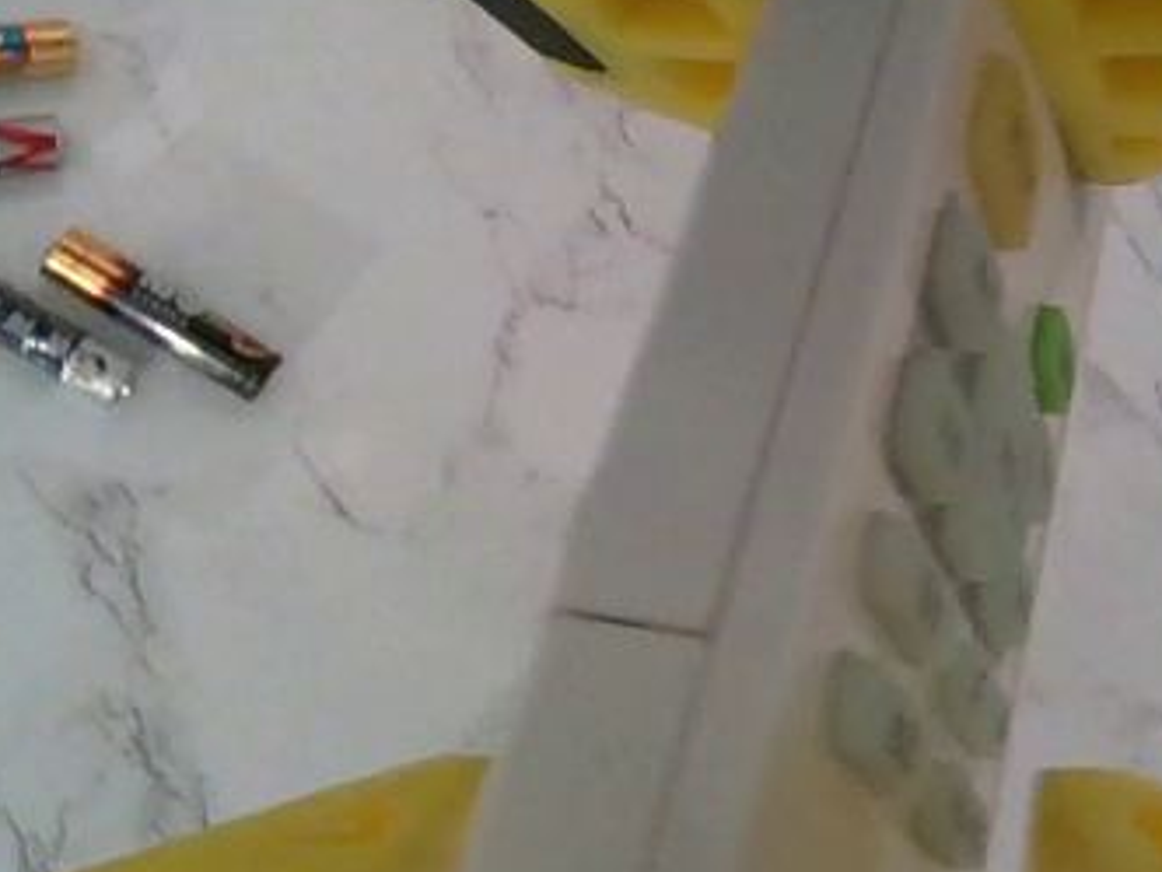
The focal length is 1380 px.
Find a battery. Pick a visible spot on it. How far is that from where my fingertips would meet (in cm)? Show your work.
Where the fingertips would meet: pixel (771, 830), depth ≈ 9.3 cm
Battery: pixel (89, 267), depth ≈ 23.9 cm
Forward = object depth − fingertip depth = 23.9 − 9.3 = 14.6 cm
Right of the fingertips ≈ -11.8 cm
Down from the fingertips ≈ -4.1 cm
Distance = √(forward² + right² + down²) = √(14.6² + (-11.8)² + (-4.1)²) = 19.2 cm
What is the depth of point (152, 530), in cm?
23.7
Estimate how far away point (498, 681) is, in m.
0.257
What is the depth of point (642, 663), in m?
0.063
